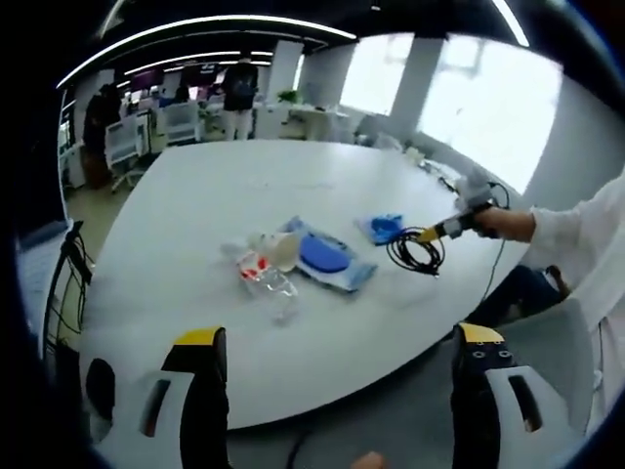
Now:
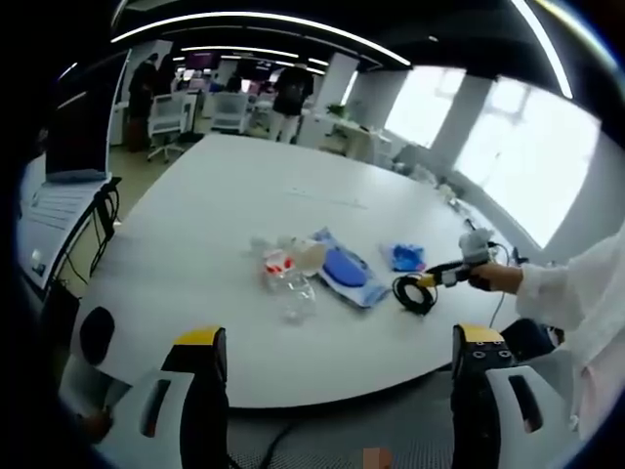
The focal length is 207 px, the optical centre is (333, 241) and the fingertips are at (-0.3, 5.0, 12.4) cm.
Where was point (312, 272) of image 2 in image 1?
[290, 266]
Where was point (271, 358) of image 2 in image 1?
[267, 366]
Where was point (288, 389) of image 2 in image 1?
[291, 395]
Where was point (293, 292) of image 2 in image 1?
[274, 293]
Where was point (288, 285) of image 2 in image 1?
[267, 287]
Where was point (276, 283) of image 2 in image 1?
[255, 287]
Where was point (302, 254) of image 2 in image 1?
[274, 250]
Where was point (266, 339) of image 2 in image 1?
[257, 348]
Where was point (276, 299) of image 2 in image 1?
[259, 303]
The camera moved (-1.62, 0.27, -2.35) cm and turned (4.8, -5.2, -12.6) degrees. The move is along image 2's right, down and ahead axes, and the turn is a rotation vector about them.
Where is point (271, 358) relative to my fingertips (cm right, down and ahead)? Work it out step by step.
Match in image 1: (267, 366)
Lens distortion: too large to triangulate
Estimated depth: about 25.8 cm
Right of the camera: about -8.9 cm
Down from the camera: about 16.9 cm
From the fingertips = (right, down, depth) - fingertips = (-8.9, 16.9, 25.8) - (-0.3, 5.0, 12.4) = (-8.6, 11.9, 13.4) cm
Would the fingertips close on that exact spot? no
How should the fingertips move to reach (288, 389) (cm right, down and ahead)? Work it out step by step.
Match in image 1: (291, 395)
Lens distortion: noticeable, but triangulation still works here
Without the rotation = (291, 395) rotated by (-4.8, 5.2, 12.6) degrees = (272, 408)
Shift in y = 408 - 389 = 19 px
Pixels from centre = 408 - 241 = 167 px
Depth = (focal length * move down - pixels from centre * move ahead) / shift = (207 * 0.27 - 167 * (-2.35)) / 19 = (55.89 - (-392.45)) / 19 = 448.34 / 19 = 23.6 cm
Right of the camera: about -6.4 cm
Down from the camera: about 21.1 cm
From the fingertips = (right, down, depth) - fingertips = (-6.4, 21.1, 23.6) - (-0.3, 5.0, 12.4) = (-6.1, 16.1, 11.2) cm
Would the fingertips close on that exact spot? no
